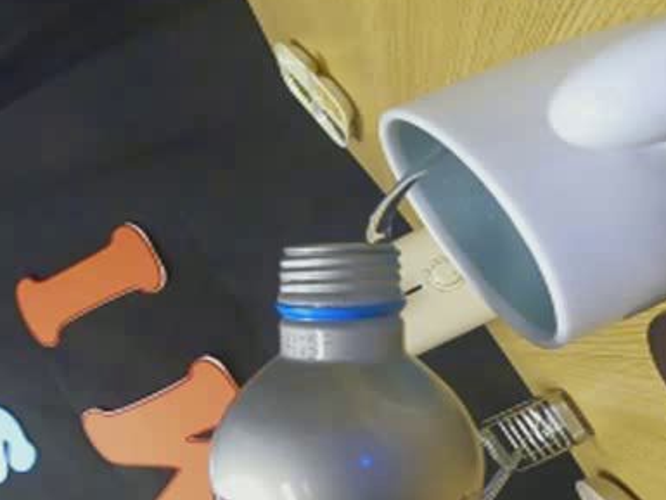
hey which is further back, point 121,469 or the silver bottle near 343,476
Point 121,469

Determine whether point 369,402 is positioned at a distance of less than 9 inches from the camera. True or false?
True

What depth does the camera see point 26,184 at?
32.7 inches

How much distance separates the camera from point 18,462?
33.1 inches

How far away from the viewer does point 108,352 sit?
33.3 inches

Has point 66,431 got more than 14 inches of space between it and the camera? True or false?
True

